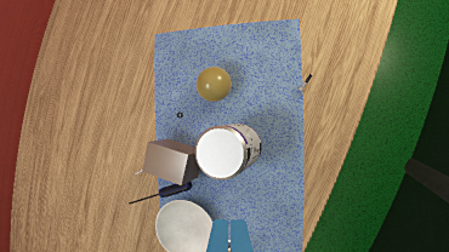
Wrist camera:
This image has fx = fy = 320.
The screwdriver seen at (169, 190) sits 450 mm from the gripper's fingertips.
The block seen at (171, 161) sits 380 mm from the gripper's fingertips.
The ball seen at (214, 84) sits 375 mm from the gripper's fingertips.
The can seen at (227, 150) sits 300 mm from the gripper's fingertips.
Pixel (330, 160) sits 402 mm from the gripper's fingertips.
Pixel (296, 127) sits 398 mm from the gripper's fingertips.
